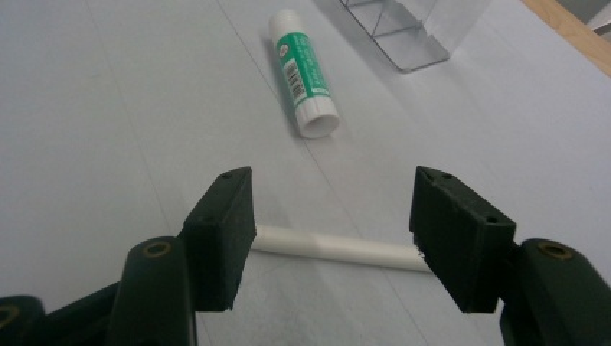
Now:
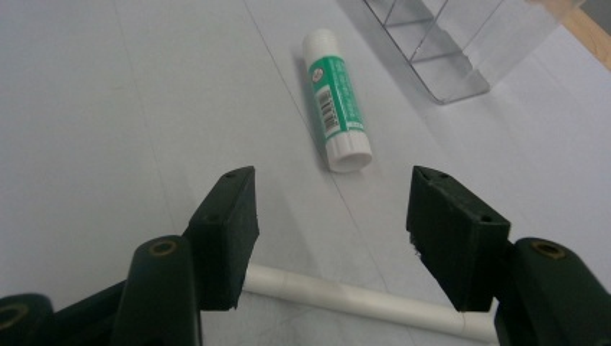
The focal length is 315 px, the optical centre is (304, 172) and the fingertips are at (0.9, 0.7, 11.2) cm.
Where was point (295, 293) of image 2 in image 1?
[275, 243]
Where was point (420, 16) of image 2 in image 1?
out of view
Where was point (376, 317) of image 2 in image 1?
[354, 261]
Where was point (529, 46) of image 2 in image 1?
[478, 12]
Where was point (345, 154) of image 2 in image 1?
[312, 117]
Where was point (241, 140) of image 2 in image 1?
[216, 115]
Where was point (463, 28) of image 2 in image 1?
[419, 2]
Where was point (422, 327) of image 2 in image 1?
[398, 269]
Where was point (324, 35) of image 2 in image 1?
[288, 14]
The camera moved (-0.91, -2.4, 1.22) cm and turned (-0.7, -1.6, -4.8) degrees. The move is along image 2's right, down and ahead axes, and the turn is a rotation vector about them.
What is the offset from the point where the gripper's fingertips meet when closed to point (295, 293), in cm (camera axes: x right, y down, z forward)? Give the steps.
Same point in image 1: (275, 243)
Lens distortion: small
Without the rotation = (275, 243) rotated by (0.7, 1.6, 4.8) degrees = (278, 237)
Shift in y = 237 - 293 = -56 px
Pixels from centre = 237 - 172 = 65 px
Depth = (focal length * move down - pixels from centre * move ahead) / shift = (315 * (-2.4) - 65 * 1.22) / (-56) = (-756 - 79.3) / (-56) = -835.3 / (-56) = 14.9 cm
Right of the camera = (x - centre x) * depth / focal length = (295 - 304) * 14.9 / 315 = -0.4 cm
Down from the camera = (y - centre y) * depth / focal length = (293 - 172) * 14.9 / 315 = 5.7 cm
From the fingertips = (right, down, depth) - fingertips = (-0.4, 5.7, 14.9) - (0.9, 0.7, 11.2) = (-1.3, 5.0, 3.7) cm
Between the fingers? no
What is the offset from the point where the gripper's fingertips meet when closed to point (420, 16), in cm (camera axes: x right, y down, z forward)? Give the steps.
Same point in image 1: out of view, so can't triangulate
Estimated depth ~ 22.1 cm
Right of the camera ~ 8.2 cm
Down from the camera ~ -11.1 cm
From the fingertips = (right, down, depth) - fingertips = (8.2, -11.1, 22.1) - (0.9, 0.7, 11.2) = (7.3, -11.8, 10.9) cm
Between the fingers? no
